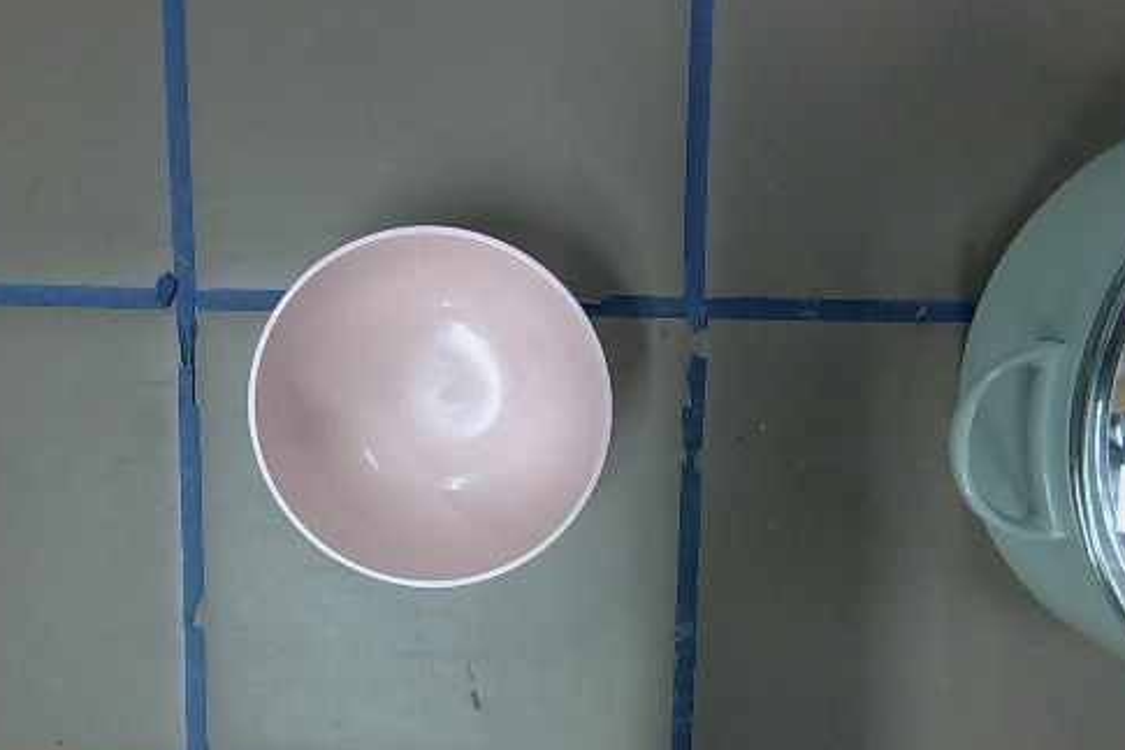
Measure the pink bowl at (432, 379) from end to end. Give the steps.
Physical size ~ 14.8 cm
Edges: (249, 407), (611, 407)
Size in pixels = 611 - 249 = 362 px
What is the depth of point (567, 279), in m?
0.502
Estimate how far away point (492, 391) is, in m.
0.500
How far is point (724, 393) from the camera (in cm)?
50.8
